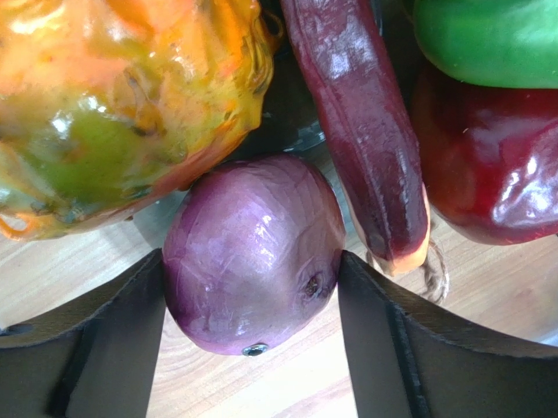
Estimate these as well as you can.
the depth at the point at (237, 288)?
roughly 11.0 cm
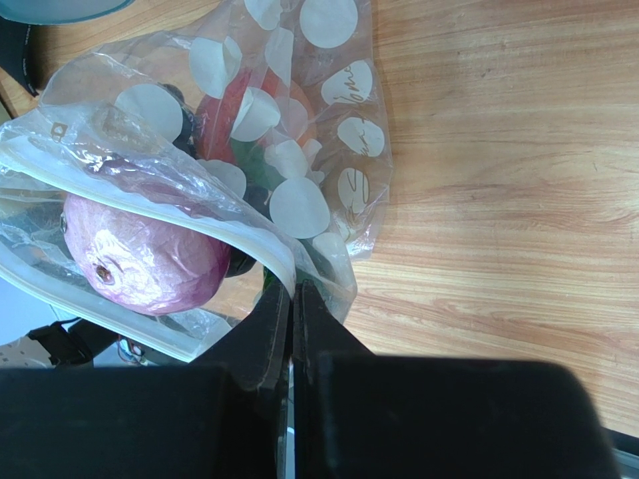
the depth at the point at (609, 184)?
roughly 21.5 cm
